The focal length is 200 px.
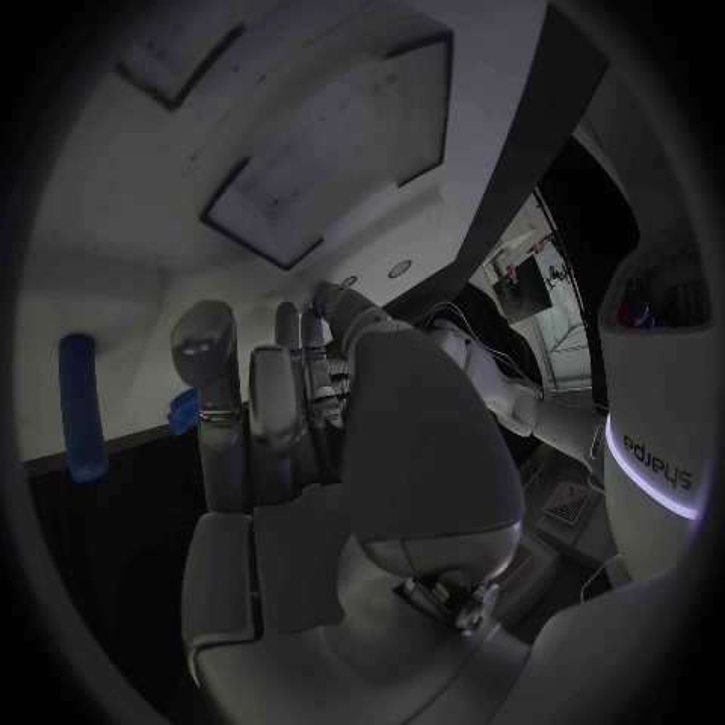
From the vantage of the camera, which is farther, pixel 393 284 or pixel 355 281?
pixel 393 284

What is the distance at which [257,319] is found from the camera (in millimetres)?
127

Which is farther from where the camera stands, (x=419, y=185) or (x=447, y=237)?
(x=447, y=237)

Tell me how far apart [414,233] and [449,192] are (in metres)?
0.032

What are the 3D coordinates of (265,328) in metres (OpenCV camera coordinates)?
(-0.069, -0.020, 0.142)

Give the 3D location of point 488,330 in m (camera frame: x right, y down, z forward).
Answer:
(0.877, -0.169, 1.183)

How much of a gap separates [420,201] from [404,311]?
0.978ft

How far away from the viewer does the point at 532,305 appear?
122.5 cm

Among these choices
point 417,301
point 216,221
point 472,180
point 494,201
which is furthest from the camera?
point 417,301

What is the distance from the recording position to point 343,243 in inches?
4.10

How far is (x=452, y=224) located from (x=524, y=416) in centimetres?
51.6

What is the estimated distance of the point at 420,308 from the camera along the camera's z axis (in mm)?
451

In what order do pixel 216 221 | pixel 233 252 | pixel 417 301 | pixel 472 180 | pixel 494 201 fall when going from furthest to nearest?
pixel 417 301 > pixel 494 201 > pixel 472 180 > pixel 233 252 > pixel 216 221

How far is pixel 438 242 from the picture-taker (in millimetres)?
166

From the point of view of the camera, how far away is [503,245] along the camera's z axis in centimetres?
117.6

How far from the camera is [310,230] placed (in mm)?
62

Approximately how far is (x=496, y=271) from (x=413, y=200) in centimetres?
188.8

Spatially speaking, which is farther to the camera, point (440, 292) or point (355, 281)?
point (440, 292)

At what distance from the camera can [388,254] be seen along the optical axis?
0.431 ft

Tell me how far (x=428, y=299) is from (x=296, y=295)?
34.4 centimetres

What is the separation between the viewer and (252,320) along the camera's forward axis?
0.411 ft

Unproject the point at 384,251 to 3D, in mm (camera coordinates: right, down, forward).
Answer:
(18, -58, 125)

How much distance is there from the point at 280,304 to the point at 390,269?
0.088 meters
